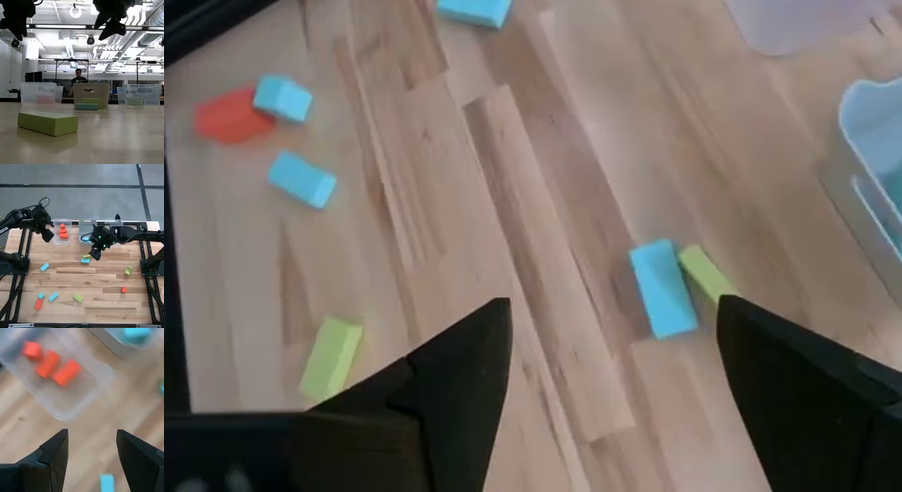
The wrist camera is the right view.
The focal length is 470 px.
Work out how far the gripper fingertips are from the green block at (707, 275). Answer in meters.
The fingertips are 0.185 m from the green block at (707, 275).
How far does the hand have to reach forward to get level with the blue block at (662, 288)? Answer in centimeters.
Roughly 17.5 cm ahead of the tips.
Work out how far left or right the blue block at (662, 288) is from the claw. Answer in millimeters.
For the blue block at (662, 288): 45 mm right.
